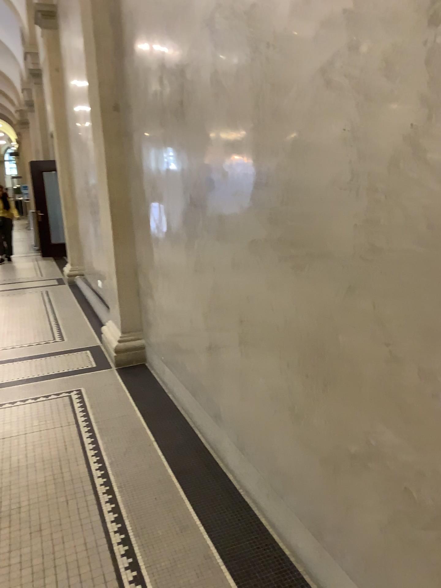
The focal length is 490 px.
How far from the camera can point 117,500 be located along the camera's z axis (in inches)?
95.7

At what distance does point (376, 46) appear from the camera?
4.00 feet

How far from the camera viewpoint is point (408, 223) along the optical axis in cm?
119

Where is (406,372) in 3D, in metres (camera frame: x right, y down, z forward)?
(0.48, 0.21, 1.26)

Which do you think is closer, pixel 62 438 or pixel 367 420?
pixel 367 420

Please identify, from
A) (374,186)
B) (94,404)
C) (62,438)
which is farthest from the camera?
(94,404)

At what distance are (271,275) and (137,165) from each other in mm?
2232

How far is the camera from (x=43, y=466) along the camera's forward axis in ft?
9.09

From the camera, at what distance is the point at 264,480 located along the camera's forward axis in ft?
7.29

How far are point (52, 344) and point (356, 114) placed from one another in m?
4.13

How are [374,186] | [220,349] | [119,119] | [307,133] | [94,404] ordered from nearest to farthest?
[374,186], [307,133], [220,349], [94,404], [119,119]

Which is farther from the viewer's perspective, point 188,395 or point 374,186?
point 188,395

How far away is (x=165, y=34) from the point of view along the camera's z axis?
2.71 m

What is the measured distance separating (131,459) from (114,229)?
2099 mm

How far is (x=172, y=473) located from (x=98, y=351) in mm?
2220

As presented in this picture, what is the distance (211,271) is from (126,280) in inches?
74.0

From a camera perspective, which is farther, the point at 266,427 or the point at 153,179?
the point at 153,179

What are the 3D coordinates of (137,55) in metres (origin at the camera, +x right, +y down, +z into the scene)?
(-0.56, -1.60, 3.30)

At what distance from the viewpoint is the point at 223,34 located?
6.69 feet

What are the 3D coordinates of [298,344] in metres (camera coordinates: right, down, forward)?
(0.28, 0.19, 1.77)

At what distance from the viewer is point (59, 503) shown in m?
2.44

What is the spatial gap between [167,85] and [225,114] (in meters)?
0.83

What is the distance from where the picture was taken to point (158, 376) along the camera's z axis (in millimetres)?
3988
